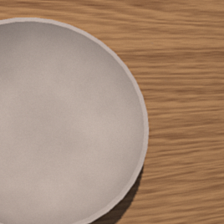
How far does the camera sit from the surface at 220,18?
35.4 cm.
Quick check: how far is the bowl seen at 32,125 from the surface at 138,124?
6.8 cm.
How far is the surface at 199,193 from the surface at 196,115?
5.8 cm.
